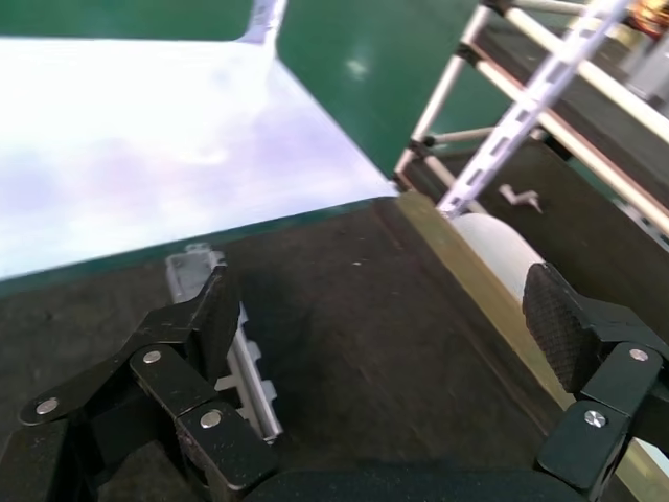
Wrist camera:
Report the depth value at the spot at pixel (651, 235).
143 centimeters.
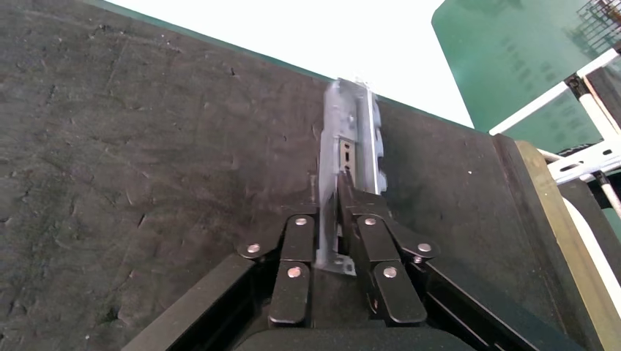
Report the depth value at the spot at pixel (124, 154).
16 centimeters.
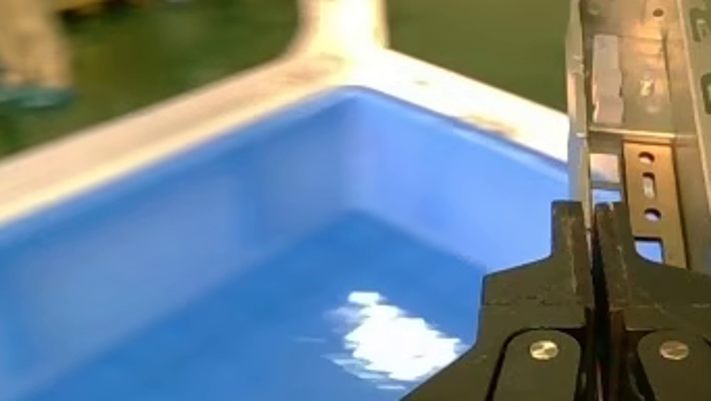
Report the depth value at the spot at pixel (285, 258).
47 centimeters.
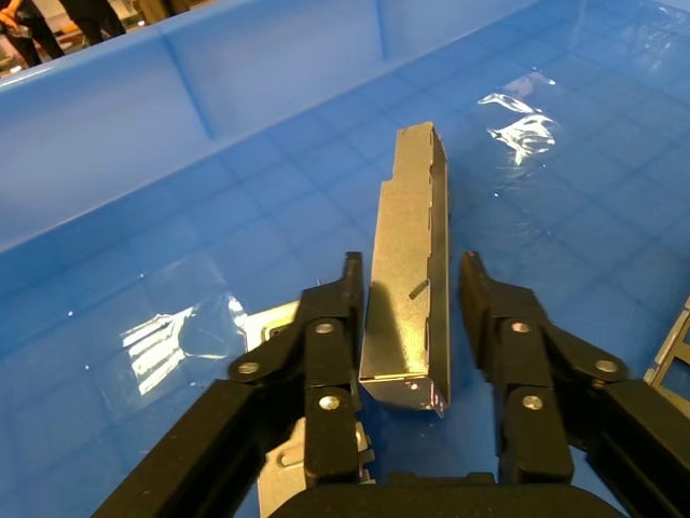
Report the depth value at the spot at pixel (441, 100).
29 centimeters.
